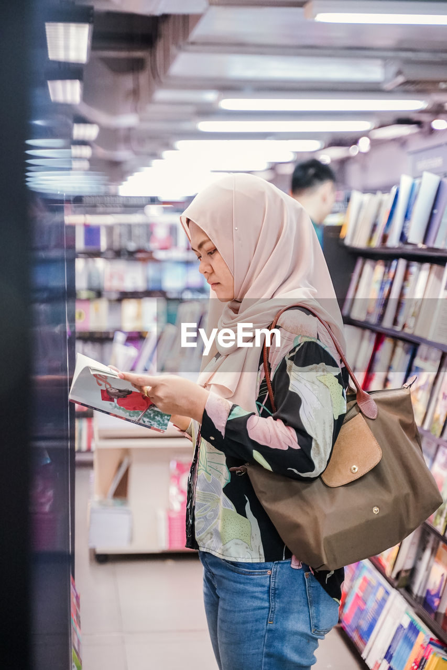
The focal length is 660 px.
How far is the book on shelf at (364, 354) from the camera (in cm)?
347.5
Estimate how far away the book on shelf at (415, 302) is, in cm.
291.2
